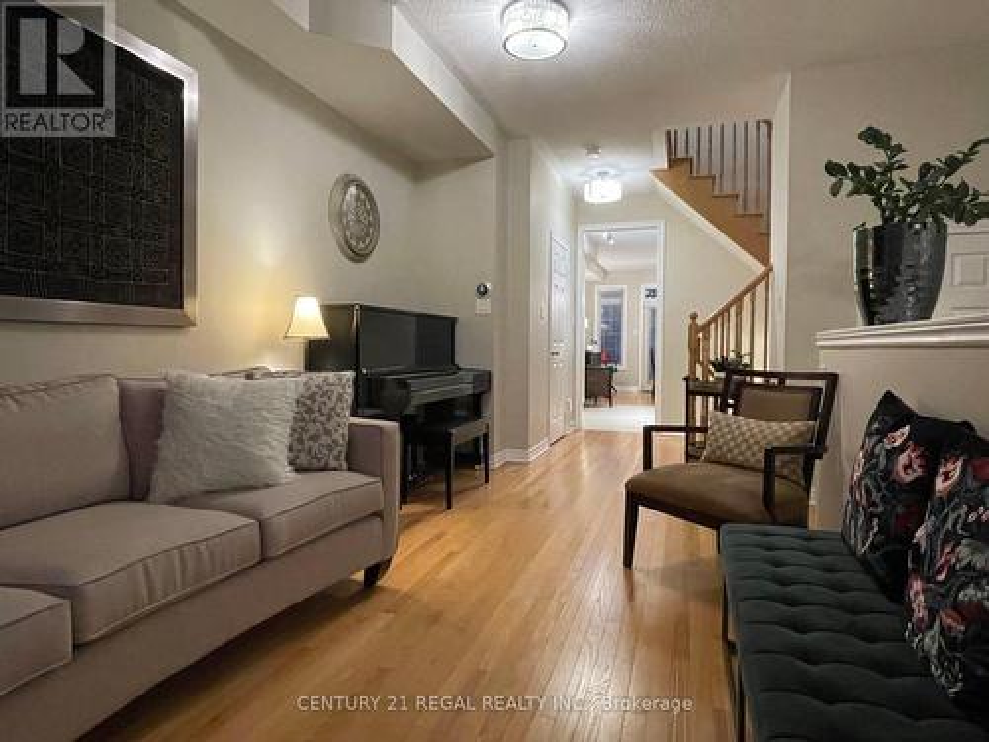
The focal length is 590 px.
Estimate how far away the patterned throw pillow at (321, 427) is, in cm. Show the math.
Edges: (326, 371), (316, 470)
Actual size ≈ 38.9 cm
Size in the image = √((326 − 316)² + (470 − 371)²) = 100 px
Distance = focal length × actual size / size in the image = 590 × 38.9 / 100 = 229.5 cm
